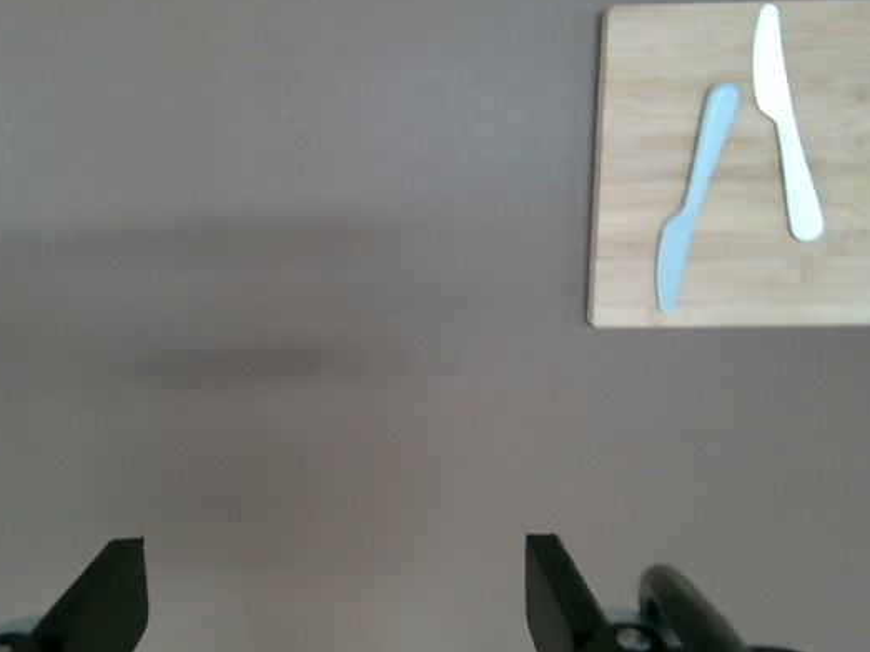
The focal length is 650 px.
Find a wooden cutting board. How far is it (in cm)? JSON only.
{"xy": [752, 275], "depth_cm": 49.9}
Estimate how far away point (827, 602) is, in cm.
57.4
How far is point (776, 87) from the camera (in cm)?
46.6
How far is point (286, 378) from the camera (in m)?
0.543
